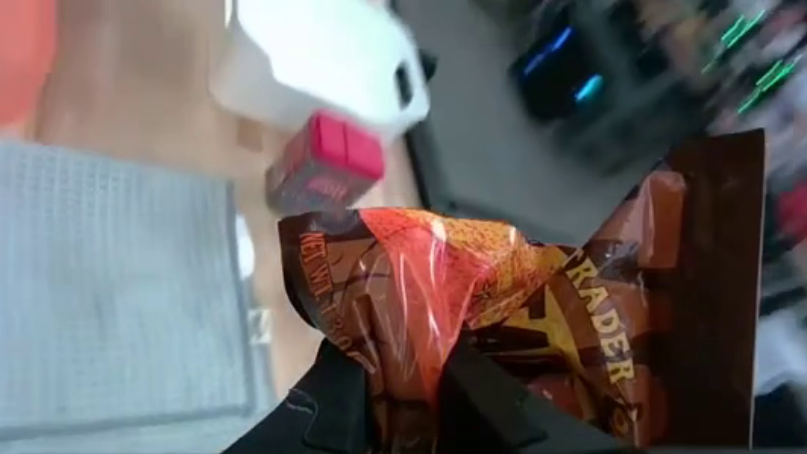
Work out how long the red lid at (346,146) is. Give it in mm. 64 millimetres.
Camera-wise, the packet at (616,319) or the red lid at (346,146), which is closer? The packet.
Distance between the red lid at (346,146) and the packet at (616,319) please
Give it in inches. 11.4 inches.
